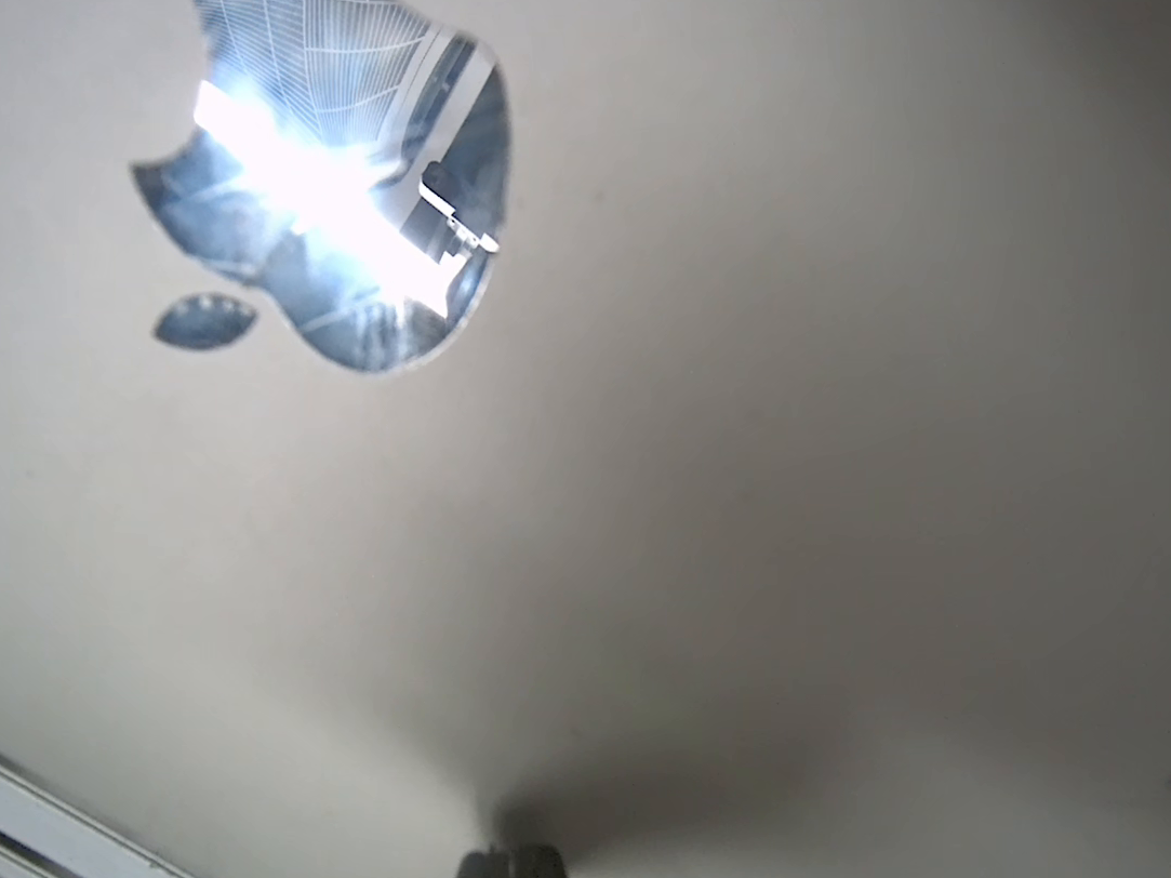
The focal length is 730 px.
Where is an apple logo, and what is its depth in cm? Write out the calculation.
Pixel: (335, 156)
Edges: (213, 270), (431, 22)
Apparent size = sqrt((431 - 213)^2 + (270 - 22)^2) = 330 px
Physical size: about 2.8 cm
Distance from the camera = focal length * physical size / apparent size = 730 * 2.8 / 330 = 6.2 cm
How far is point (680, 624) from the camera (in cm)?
7.7
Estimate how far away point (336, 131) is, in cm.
5.9
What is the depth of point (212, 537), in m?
0.081
